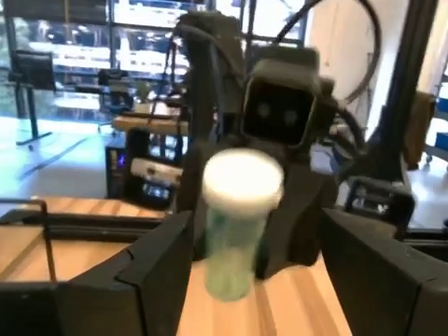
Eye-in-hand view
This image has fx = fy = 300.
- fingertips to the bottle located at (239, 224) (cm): 0.7
